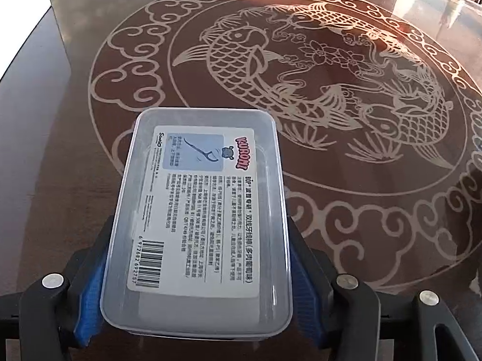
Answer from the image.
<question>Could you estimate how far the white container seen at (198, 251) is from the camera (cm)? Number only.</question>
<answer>8.8</answer>
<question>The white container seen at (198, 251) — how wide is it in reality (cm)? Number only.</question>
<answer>5.6</answer>
